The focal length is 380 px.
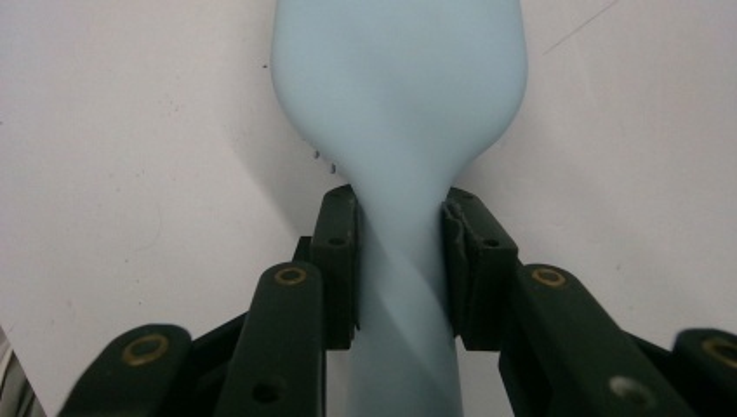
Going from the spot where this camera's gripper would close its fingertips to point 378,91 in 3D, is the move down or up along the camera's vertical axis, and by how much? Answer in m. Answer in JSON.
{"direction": "up", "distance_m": 0.035}

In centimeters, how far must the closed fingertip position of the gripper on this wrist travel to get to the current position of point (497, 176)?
4.7

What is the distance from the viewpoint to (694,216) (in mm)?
132

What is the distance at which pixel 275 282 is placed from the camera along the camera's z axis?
0.069 m

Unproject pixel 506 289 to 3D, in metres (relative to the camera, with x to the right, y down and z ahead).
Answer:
(0.028, 0.016, 0.076)

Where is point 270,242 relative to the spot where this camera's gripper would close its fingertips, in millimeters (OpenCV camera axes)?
(-42, 5, 15)

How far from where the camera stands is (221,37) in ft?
0.482

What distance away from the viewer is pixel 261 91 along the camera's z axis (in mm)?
141

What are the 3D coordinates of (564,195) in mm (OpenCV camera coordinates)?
(69, -5, 133)

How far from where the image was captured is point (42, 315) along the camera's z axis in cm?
12.0

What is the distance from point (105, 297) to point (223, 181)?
5.3 cm

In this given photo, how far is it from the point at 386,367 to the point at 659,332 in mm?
98

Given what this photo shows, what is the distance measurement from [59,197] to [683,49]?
0.789ft

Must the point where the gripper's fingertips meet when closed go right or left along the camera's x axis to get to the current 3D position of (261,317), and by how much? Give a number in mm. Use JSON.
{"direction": "left", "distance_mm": 26}

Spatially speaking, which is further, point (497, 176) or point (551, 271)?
point (497, 176)

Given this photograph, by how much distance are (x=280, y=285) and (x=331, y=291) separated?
0.011m

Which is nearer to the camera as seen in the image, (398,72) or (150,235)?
(398,72)

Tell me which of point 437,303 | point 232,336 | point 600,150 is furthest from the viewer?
point 600,150

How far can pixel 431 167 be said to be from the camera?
0.094 m

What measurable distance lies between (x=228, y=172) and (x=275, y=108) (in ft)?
0.096

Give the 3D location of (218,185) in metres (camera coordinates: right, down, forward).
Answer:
(-0.052, -0.008, 0.132)

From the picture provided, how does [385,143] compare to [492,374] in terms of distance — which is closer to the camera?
[385,143]

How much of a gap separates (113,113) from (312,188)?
0.260ft

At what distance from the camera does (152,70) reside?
0.143m

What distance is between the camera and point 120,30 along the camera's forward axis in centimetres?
14.7

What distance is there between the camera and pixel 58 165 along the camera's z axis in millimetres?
133

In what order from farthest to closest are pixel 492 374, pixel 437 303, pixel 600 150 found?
pixel 600 150 > pixel 492 374 > pixel 437 303
